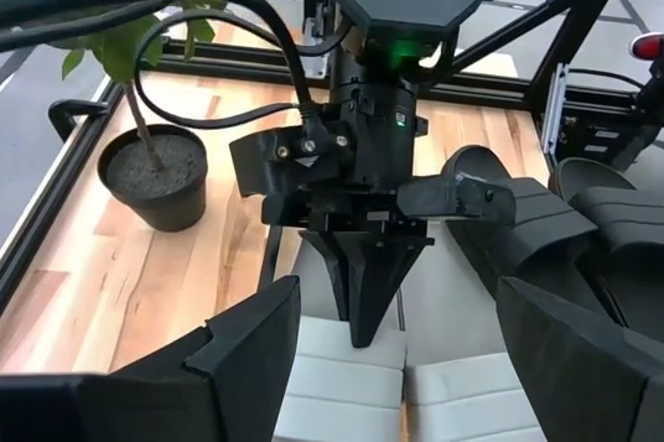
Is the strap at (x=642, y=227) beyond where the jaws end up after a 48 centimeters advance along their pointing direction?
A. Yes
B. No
B. No
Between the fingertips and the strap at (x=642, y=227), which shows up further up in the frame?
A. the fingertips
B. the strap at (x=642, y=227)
B. the strap at (x=642, y=227)
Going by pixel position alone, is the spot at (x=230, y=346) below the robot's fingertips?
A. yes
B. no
A. yes
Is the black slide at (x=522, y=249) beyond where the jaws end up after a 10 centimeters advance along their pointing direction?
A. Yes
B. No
A. Yes
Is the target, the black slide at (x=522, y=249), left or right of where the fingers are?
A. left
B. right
B. right
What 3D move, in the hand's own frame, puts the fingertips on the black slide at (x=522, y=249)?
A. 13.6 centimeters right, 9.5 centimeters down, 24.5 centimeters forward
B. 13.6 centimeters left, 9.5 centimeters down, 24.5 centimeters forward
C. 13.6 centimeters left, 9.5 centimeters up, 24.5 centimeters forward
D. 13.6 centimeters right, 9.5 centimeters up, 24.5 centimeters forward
A. 13.6 centimeters right, 9.5 centimeters down, 24.5 centimeters forward
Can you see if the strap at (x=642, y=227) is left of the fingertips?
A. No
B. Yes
A. No
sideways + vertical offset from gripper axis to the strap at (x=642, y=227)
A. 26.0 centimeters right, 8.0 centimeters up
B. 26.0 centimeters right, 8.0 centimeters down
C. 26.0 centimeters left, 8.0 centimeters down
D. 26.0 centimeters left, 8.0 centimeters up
B. 26.0 centimeters right, 8.0 centimeters down
